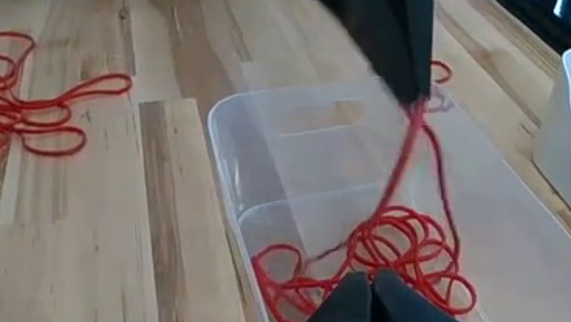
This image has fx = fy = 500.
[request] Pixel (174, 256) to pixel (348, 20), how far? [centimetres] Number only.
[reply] 18.0
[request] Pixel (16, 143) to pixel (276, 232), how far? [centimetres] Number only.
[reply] 19.9
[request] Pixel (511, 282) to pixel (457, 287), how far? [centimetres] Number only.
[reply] 3.7
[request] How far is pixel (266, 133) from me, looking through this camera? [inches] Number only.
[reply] 11.6
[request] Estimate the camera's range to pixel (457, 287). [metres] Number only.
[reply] 0.278
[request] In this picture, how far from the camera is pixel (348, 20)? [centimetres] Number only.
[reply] 18.0
